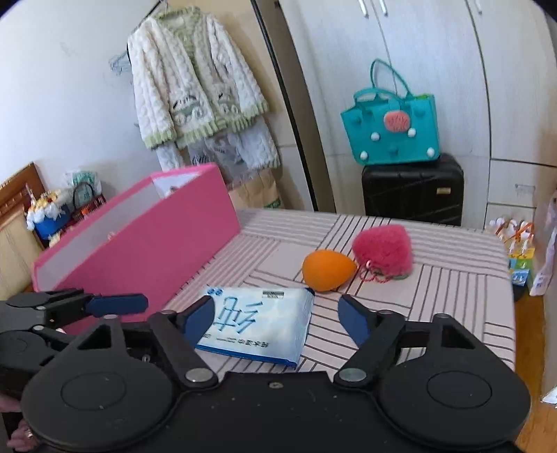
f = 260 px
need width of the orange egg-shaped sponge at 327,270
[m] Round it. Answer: Around 0.05 m, I'd say.
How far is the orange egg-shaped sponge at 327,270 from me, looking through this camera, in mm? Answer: That's 238 mm.
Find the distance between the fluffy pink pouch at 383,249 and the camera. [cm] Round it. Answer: The fluffy pink pouch at 383,249 sits about 23 cm away.
